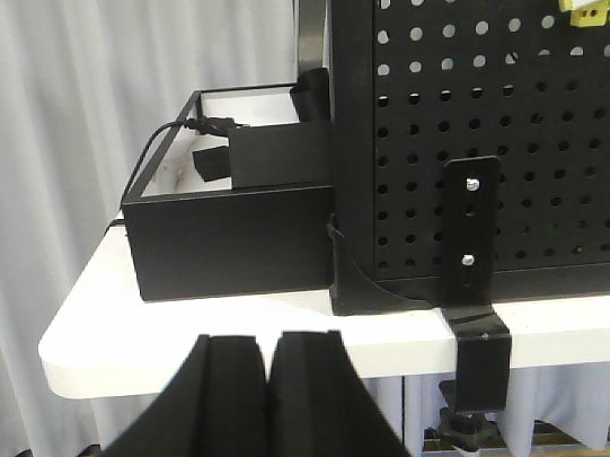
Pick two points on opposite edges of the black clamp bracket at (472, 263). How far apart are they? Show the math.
Physical size ≈ 14.9 cm
Edges: (466, 159), (481, 412)
Size in pixels = √((481 - 466)² + (412 - 159)²) = 253 px
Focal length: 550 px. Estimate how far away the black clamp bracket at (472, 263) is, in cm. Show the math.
Depth = focal length × physical size / size in pixels = 550 × 14.9 / 253 = 32.4 cm
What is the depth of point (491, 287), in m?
0.332
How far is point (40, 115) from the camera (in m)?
1.017
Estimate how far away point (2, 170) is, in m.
1.089
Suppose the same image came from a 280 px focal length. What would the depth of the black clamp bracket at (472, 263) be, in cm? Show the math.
Depth = focal length × physical size / size in pixels = 280 × 14.9 / 253 = 16.5 cm
